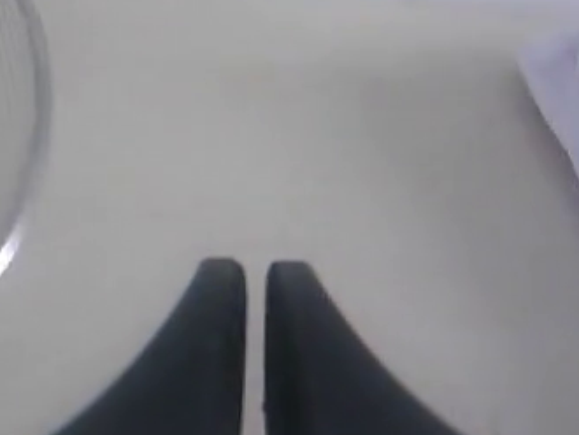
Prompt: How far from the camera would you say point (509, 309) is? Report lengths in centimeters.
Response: It's roughly 47.1 centimeters from the lens.

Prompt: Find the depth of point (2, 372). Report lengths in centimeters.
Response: Estimated at 38.5 centimeters.

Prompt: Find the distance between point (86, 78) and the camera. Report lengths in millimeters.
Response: Looks like 506 millimeters.

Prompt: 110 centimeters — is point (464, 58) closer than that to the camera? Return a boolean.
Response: True

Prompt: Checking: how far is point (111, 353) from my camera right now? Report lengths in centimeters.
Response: I'd estimate 40.4 centimeters.

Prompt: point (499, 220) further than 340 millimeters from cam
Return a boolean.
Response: True

